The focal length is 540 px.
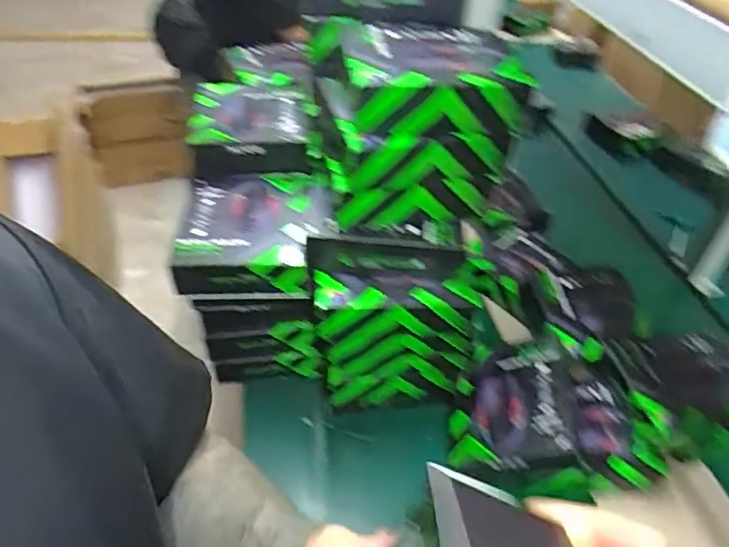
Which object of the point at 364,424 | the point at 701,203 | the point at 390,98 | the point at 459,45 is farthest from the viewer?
the point at 701,203

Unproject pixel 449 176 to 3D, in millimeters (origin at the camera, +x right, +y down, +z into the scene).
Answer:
(92, -105, 586)

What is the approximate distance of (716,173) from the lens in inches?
47.93

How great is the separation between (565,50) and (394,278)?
1.499m

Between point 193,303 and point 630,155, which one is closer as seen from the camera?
point 193,303

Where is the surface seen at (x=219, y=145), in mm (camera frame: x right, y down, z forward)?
(-190, -169, 727)

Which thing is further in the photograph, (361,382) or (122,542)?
(361,382)

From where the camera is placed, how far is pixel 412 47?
58.7 centimetres

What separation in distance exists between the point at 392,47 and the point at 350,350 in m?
0.347

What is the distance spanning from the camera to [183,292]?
2.174ft

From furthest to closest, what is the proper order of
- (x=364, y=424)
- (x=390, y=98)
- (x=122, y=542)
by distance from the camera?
(x=364, y=424) → (x=390, y=98) → (x=122, y=542)

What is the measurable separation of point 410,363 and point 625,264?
0.707 meters

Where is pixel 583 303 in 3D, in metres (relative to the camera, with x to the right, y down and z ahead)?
(0.361, 0.049, 0.886)

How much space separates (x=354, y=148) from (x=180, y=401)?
30.7 cm

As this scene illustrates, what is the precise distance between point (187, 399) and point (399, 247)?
31.9cm

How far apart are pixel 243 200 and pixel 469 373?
15.24 inches

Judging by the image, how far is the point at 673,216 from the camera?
1.197 meters

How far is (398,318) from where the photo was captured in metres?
0.615

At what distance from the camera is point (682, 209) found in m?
1.188

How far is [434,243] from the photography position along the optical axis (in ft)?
2.007

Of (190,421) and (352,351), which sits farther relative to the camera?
(352,351)

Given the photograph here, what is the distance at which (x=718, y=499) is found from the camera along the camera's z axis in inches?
25.93

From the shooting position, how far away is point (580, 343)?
833 millimetres
